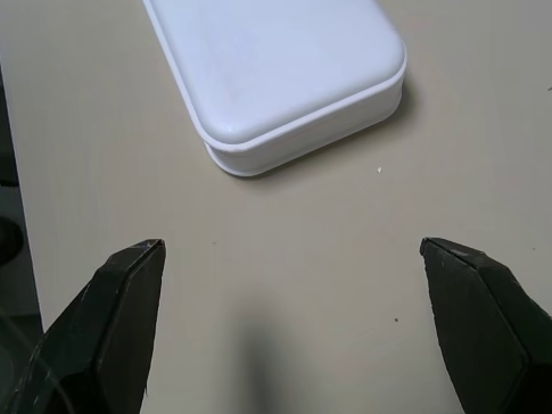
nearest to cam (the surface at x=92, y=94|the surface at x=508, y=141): The surface at x=508, y=141
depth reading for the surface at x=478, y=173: 179 mm
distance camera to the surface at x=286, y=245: 174 mm
